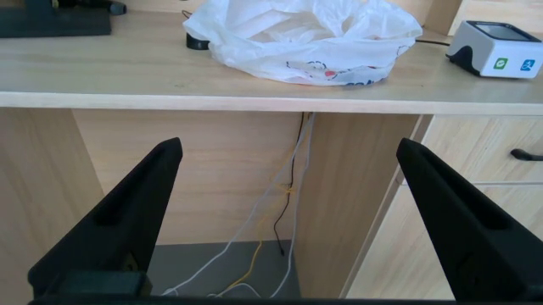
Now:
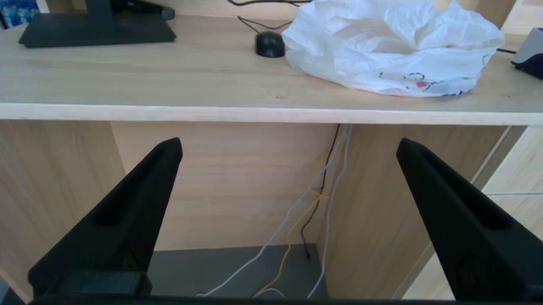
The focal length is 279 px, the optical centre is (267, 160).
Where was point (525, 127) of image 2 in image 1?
[430, 116]
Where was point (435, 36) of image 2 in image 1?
[359, 27]
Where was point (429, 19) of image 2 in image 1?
[353, 11]
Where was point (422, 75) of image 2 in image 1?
[322, 64]
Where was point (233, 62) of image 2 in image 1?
[158, 54]
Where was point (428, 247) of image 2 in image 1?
[365, 241]
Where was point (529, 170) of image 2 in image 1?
[449, 161]
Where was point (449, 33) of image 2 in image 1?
[371, 24]
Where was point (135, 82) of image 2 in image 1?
[43, 71]
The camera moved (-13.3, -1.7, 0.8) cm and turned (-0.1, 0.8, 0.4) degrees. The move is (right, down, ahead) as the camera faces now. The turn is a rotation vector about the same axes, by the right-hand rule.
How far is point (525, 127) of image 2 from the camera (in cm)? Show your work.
Same point in image 1: (430, 116)
Lens distortion: too large to triangulate
Depth ≈ 37.8 cm
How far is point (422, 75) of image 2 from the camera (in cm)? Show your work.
Same point in image 1: (322, 64)
Lens distortion: small
With the camera's turn undone = (322, 64) rotated by (0.1, -0.8, -0.4) degrees = (317, 63)
Disparity in x = 317 − 422 = -105 px
Pixels from centre = 317 − 267 = 50 px
Depth = (focal length × move right − pixels from centre × move ahead) ÷ disparity = (279 × (-13.3) − 50 × 0.8) ÷ (-105) = (-3710.7 − 40) ÷ (-105) = -3750.7 ÷ (-105) = 35.7 cm
